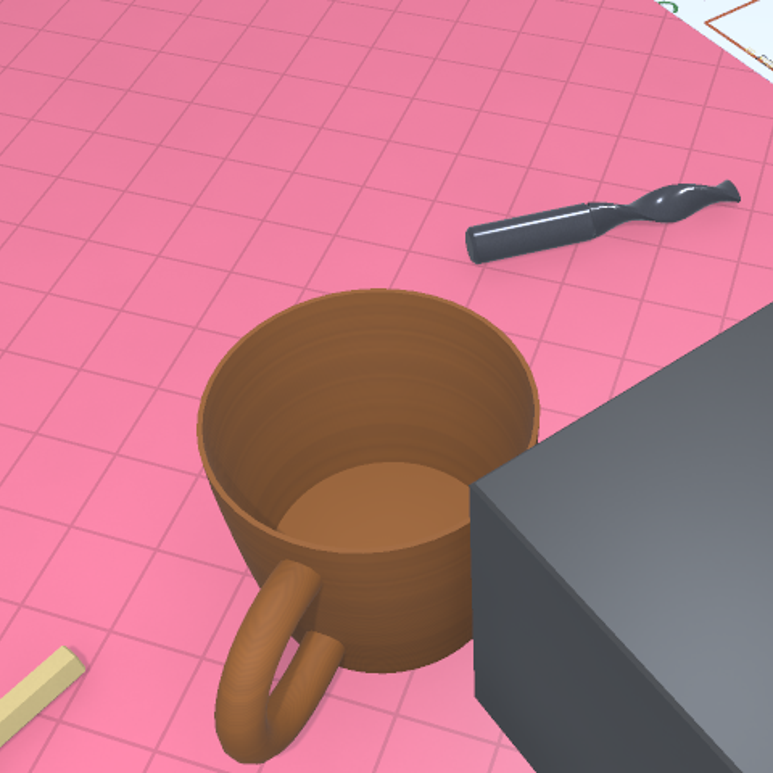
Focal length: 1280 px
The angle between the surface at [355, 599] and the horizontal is 85°.
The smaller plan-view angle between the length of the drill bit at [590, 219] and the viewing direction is 80°.
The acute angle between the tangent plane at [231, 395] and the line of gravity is 3°.
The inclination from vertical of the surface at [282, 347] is 4°.
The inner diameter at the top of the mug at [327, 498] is 70mm.
